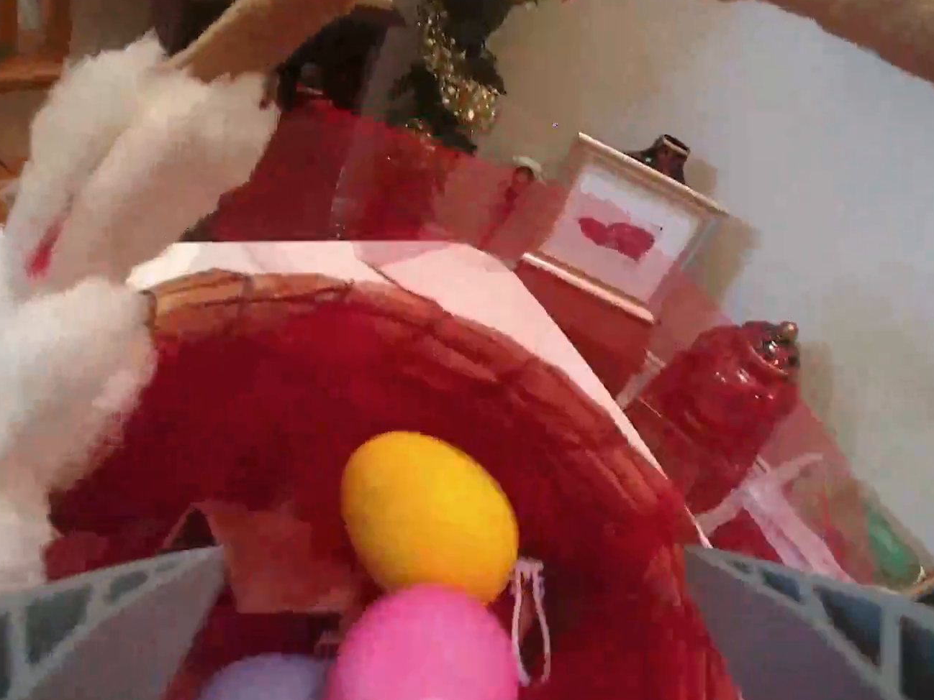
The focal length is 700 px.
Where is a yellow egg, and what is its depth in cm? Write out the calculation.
Pixel: (424, 512)
Opposite edges: (341, 504), (516, 524)
Apparent size = √((516 − 341)² + (524 − 504)²) = 176 px
True size ≈ 4.6 cm
Distance = focal length × true size / apparent size = 700 × 4.6 / 176 = 18.3 cm
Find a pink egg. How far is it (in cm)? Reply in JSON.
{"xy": [424, 675], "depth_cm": 13.2}
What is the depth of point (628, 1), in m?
1.263
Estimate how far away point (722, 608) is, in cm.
9.8
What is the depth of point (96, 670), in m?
0.078
